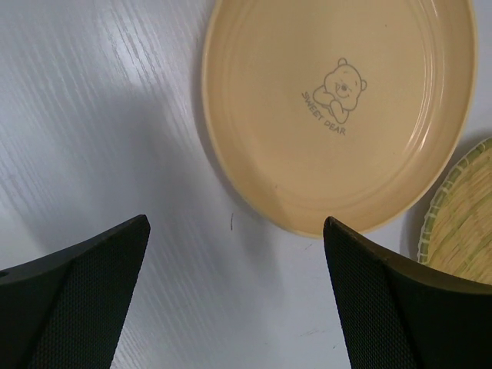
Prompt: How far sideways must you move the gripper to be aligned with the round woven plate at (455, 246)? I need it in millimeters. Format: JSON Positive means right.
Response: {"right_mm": 203}

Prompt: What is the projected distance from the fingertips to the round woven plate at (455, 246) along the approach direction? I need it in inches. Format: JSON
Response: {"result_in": 2.2}

